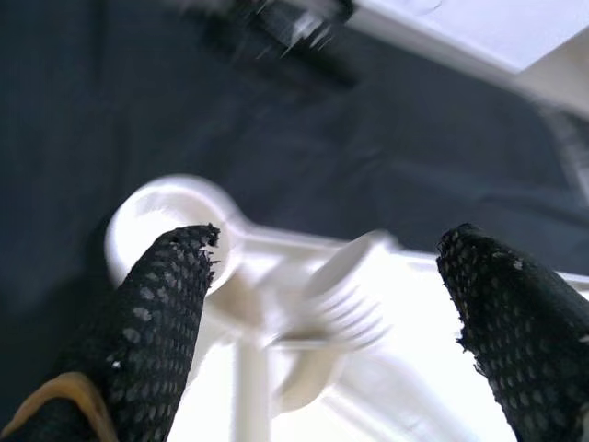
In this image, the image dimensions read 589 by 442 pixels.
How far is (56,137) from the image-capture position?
0.179m

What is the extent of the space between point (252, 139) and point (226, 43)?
0.231ft

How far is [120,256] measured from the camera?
174mm

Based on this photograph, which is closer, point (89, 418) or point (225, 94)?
point (89, 418)

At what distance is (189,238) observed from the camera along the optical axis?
0.088 meters

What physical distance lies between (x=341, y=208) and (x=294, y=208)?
0.121 feet

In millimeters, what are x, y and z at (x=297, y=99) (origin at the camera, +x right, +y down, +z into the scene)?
(3, -83, 263)

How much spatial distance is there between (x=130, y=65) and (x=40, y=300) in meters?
0.133

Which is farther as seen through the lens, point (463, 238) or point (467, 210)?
point (467, 210)

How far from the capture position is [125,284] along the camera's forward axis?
0.229 ft

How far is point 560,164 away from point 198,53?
42.0 centimetres

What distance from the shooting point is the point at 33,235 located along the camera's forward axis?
162 mm

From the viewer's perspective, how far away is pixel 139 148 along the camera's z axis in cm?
19.7

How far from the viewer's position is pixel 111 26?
21.1cm

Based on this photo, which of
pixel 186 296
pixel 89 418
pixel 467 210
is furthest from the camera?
pixel 467 210

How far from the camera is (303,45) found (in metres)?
0.281

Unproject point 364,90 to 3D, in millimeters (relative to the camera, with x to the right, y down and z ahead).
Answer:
(58, -103, 302)

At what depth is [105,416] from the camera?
0.052 m

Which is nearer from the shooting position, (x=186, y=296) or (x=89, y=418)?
(x=89, y=418)

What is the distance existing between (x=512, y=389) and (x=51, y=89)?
0.220 metres

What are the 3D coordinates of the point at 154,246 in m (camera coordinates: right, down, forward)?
(-0.032, 0.007, 0.084)

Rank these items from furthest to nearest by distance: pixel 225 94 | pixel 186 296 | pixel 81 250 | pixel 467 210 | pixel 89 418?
pixel 467 210, pixel 225 94, pixel 81 250, pixel 186 296, pixel 89 418
